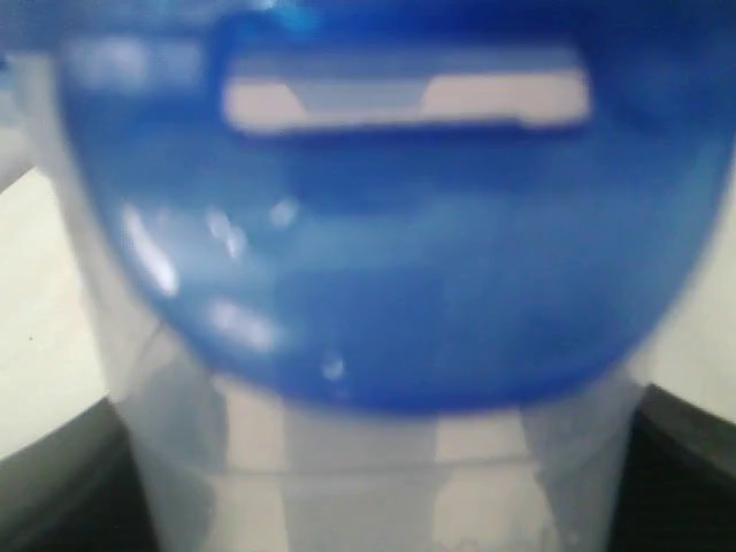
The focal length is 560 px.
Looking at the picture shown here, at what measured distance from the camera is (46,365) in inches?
12.37

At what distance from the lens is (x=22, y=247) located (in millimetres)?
435

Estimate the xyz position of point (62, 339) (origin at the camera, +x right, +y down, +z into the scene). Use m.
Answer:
(-0.175, 0.052, 0.330)

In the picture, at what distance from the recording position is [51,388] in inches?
11.74

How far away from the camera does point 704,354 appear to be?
0.790 feet

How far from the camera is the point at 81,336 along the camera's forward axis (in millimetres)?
330

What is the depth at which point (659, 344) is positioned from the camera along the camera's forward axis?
25.1cm

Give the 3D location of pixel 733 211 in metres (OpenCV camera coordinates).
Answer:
(0.200, -0.021, 0.311)

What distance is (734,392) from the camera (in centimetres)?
22.3

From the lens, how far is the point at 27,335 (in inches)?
13.43

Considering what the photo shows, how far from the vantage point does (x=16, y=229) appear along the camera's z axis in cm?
46.4

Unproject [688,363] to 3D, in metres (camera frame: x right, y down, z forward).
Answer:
(0.135, 0.048, 0.239)
